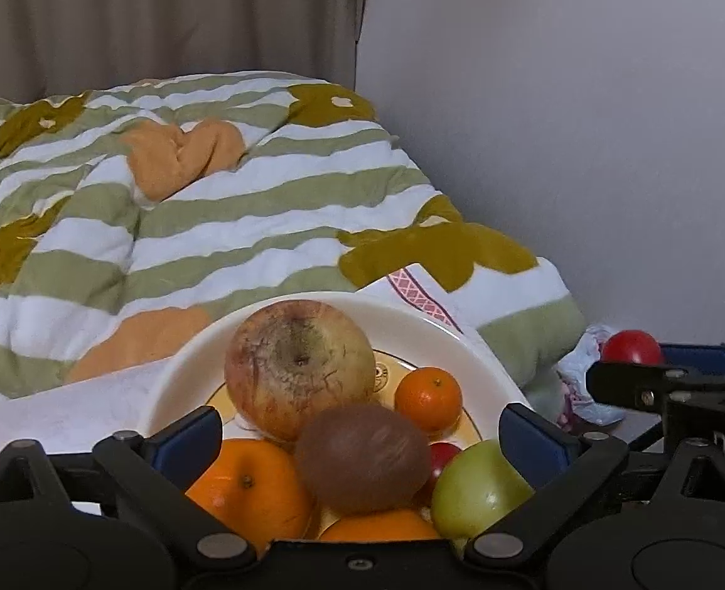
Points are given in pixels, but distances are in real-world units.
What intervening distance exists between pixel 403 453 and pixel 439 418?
6.4 centimetres

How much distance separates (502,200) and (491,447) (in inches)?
29.59

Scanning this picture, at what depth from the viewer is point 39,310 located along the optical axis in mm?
441

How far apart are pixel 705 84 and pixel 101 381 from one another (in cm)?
71.4

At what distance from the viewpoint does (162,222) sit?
0.651 metres

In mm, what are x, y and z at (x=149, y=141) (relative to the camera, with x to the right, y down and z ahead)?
(-358, -261, 704)

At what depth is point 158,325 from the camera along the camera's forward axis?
463mm

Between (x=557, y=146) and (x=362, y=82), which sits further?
(x=362, y=82)

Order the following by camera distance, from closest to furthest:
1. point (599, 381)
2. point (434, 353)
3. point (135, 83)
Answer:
1. point (599, 381)
2. point (434, 353)
3. point (135, 83)

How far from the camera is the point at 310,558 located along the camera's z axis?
0.197ft

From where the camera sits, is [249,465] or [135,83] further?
[135,83]

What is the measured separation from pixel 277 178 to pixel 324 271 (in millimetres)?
289

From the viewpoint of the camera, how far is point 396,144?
85.8 cm

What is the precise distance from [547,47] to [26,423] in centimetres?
82.1

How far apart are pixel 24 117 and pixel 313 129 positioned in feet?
2.201

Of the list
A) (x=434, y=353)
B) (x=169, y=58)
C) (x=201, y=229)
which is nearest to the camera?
(x=434, y=353)

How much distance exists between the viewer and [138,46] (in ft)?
3.338

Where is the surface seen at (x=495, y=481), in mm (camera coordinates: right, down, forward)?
(53, 74, 172)

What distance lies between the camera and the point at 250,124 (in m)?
0.824

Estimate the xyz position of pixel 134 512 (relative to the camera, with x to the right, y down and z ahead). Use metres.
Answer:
(-0.042, 0.039, 0.072)

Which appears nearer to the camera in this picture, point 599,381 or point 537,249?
point 599,381

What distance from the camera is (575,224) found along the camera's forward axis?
0.716 m

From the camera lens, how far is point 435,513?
17.8 cm
